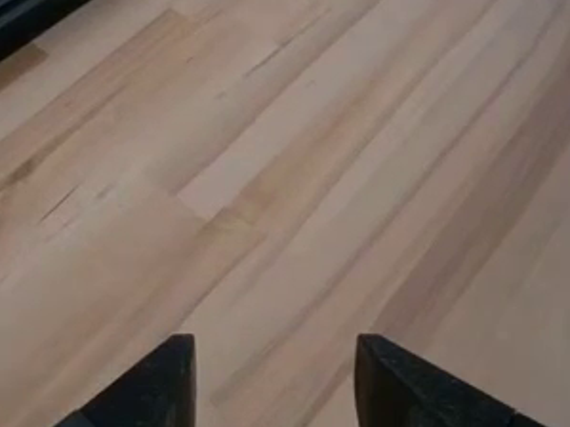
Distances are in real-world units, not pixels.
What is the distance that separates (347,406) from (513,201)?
0.15 metres

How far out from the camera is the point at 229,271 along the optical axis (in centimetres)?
28.5

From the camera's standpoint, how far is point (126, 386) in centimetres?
8.0

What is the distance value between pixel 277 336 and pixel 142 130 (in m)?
0.13

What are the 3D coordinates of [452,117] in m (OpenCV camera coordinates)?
(0.093, -0.053, 0.362)

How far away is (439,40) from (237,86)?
0.438ft

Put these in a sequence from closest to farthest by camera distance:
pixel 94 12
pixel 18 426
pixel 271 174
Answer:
1. pixel 18 426
2. pixel 271 174
3. pixel 94 12

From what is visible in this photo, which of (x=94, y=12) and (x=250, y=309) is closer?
(x=250, y=309)

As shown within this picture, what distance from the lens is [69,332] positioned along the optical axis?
255mm

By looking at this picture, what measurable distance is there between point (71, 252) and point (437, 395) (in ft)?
0.75

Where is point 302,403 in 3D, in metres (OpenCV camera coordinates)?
(0.007, 0.080, 0.256)

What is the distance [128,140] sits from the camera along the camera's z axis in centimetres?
31.8

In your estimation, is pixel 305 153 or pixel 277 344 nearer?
pixel 277 344

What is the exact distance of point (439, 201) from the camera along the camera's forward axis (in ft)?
1.07

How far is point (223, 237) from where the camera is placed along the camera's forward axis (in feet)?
0.97

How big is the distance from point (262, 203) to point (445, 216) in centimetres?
9.4

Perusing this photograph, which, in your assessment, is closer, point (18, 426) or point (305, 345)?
point (18, 426)

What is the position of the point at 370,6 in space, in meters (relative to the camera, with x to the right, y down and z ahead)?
(0.053, -0.129, 0.404)

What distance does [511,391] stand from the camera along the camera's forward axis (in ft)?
0.90

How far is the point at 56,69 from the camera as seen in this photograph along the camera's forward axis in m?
0.34

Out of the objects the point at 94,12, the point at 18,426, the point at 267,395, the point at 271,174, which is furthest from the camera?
the point at 94,12

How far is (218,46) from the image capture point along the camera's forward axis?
1.197ft

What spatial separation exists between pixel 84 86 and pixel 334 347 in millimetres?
192
